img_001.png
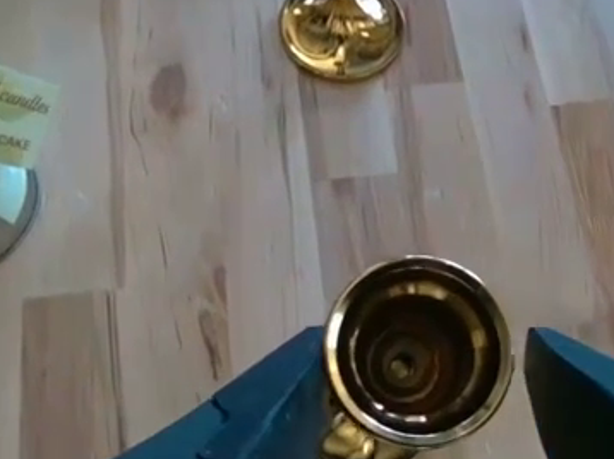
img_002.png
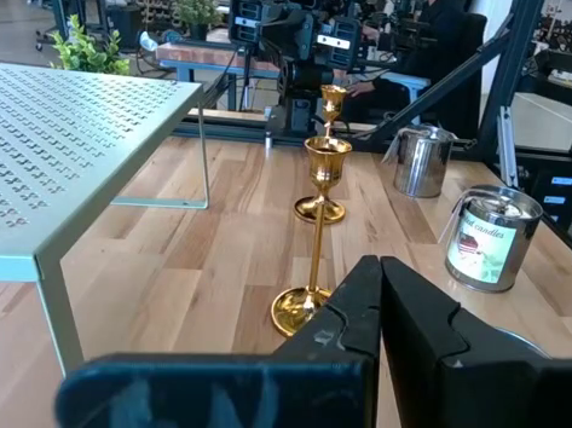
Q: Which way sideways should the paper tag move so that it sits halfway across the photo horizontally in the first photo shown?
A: right
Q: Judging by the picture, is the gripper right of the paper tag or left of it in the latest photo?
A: left
